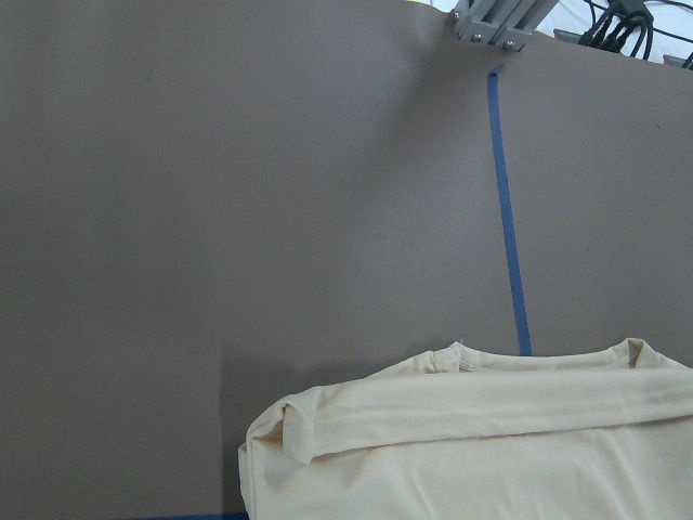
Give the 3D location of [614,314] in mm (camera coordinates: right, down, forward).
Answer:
(214, 41, 404)

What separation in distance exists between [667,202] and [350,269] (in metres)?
0.32

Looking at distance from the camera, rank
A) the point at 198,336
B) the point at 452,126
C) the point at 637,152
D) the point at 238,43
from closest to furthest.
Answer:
1. the point at 198,336
2. the point at 238,43
3. the point at 452,126
4. the point at 637,152

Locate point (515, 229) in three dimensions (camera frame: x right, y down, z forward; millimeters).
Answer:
(135, -27, 402)

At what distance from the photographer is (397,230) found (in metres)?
0.37

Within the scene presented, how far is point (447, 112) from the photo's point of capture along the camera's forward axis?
0.42m

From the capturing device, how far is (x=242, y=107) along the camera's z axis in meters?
0.37

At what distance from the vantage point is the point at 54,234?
0.30m

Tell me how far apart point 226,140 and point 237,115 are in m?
0.02

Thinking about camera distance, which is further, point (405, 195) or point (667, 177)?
point (667, 177)

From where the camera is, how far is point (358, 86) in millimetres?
401

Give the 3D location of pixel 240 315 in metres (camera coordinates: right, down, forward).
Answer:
(-0.067, 0.034, 0.320)

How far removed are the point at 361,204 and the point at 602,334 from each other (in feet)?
0.71

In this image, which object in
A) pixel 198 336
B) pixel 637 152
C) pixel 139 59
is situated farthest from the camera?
pixel 637 152

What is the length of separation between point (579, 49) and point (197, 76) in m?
0.36

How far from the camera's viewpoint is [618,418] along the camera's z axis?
14.63 inches

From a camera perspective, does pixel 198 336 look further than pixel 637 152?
No

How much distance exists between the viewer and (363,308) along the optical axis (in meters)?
0.34

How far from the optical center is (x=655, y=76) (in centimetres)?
51.1

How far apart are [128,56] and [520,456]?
387mm

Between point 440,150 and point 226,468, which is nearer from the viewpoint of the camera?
point 226,468

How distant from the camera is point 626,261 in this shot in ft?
1.39

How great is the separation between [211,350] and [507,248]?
0.768ft
